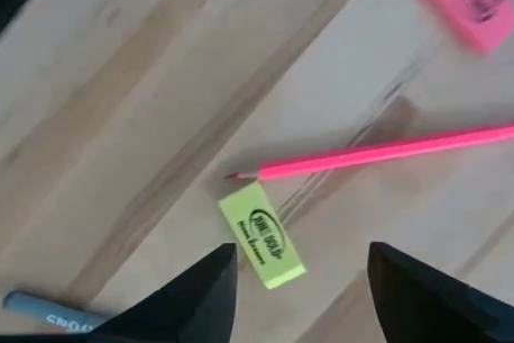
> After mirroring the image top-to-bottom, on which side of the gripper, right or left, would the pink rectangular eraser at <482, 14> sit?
Right
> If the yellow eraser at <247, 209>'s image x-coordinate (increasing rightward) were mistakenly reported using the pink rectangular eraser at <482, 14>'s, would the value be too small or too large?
Too large
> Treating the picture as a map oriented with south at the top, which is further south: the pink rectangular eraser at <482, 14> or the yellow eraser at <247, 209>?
The pink rectangular eraser
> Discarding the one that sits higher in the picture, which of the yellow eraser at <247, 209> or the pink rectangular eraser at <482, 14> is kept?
The yellow eraser
